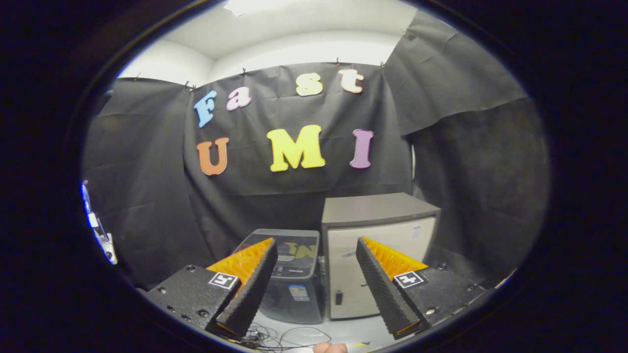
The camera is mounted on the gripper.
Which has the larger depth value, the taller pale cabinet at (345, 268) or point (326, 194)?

point (326, 194)

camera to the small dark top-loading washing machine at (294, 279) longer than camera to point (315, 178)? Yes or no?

no

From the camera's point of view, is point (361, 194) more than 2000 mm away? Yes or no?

no

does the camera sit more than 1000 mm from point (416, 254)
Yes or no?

no

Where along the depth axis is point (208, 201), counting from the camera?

1095 mm

